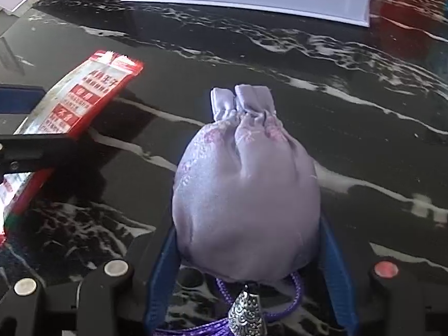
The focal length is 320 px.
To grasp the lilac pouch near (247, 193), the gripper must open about 5 centimetres.
